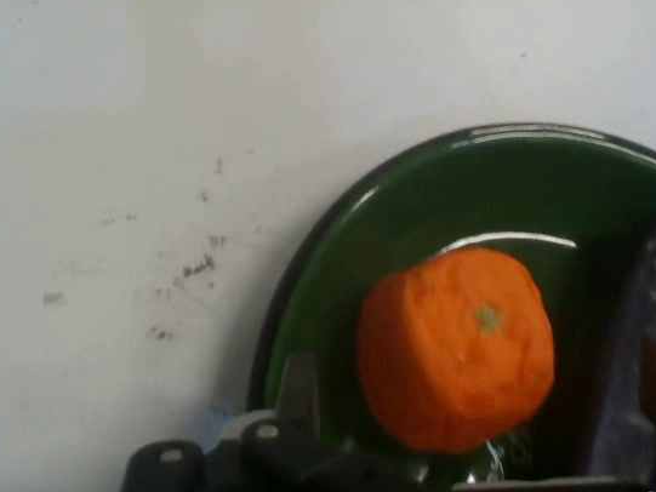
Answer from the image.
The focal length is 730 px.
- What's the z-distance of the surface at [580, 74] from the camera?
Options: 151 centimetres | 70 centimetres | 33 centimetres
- 33 centimetres
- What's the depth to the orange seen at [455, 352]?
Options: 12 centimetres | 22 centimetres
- 22 centimetres
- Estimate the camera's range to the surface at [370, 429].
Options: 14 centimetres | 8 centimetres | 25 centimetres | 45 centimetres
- 25 centimetres
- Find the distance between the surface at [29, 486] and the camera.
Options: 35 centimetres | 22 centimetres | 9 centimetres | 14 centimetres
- 22 centimetres
